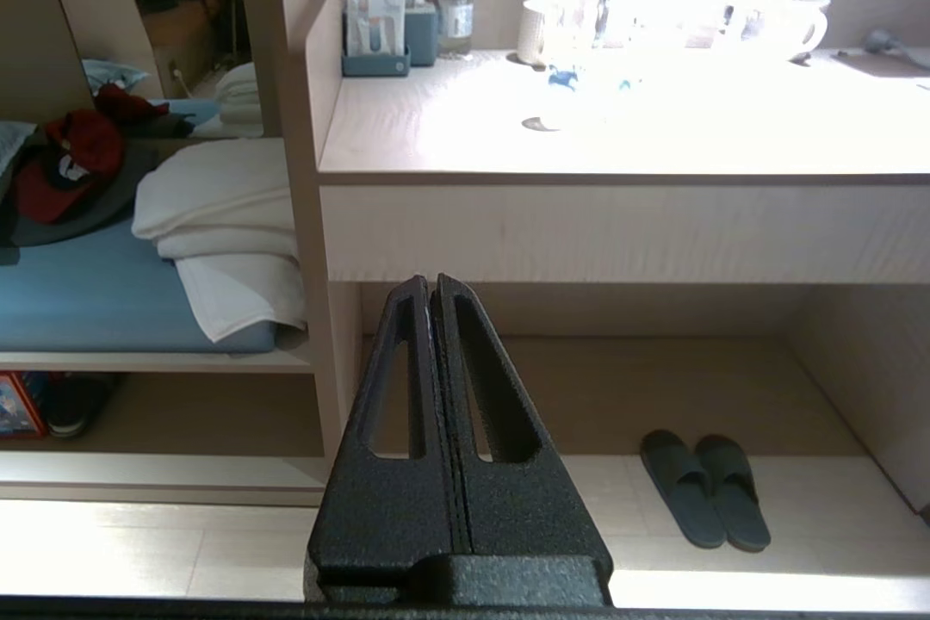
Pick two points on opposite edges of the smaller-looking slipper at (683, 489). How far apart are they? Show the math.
True span ≈ 10.2 cm
Edges: (665, 500), (708, 476)
Span in pixels = √((708 - 665)² + (500 - 476)²) = 49 px
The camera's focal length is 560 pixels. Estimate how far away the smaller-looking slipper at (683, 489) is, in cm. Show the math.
Depth = focal length · true span / span in pixels = 560 · 10.2 / 49 = 116.6 cm
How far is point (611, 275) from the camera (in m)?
0.734
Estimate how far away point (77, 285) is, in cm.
91.4
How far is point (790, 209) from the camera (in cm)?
68.6
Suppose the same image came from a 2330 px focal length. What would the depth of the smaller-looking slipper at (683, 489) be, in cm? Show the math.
Depth = focal length · true span / span in pixels = 2330 · 10.2 / 49 = 485.0 cm
